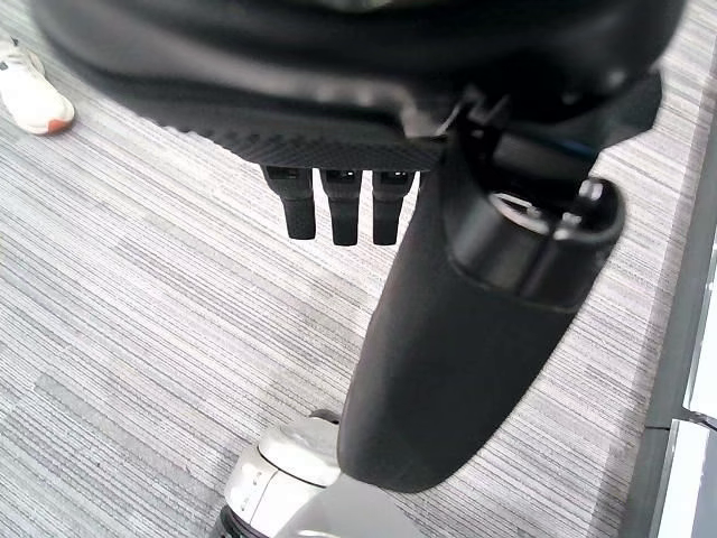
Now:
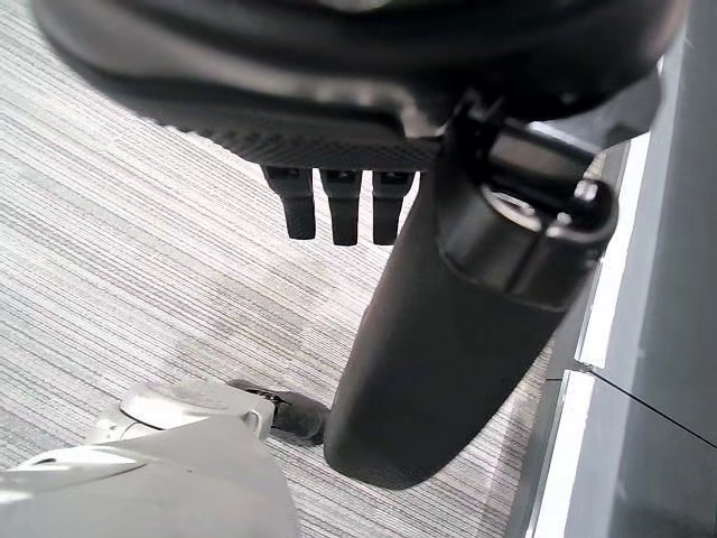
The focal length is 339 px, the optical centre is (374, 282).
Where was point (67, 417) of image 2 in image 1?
[175, 439]
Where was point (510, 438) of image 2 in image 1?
[605, 492]
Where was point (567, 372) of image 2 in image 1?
[675, 422]
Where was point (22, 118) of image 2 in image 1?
[145, 169]
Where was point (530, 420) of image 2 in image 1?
[628, 473]
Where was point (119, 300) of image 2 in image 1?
[222, 331]
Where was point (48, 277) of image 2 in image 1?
[165, 309]
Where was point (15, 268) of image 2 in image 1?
[137, 301]
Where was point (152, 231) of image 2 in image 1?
[251, 268]
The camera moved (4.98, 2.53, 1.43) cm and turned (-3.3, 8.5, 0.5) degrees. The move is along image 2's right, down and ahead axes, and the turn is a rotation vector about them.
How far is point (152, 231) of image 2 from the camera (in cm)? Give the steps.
Same point in image 1: (251, 268)
Lens distortion: small
Without the rotation = (251, 268) rotated by (3.3, -8.5, -0.5) degrees = (189, 248)
Shift in x = 189 - 152 = 37 px
Pixels from centre = 189 - 374 = -185 px
Depth = (focal length * move right - pixels from centre * move ahead) / shift = (339 * 4.98 - (-185) * 1.43) / 37 = (1688.22 - (-264.55)) / 37 = 1952.77 / 37 = 52.8 cm
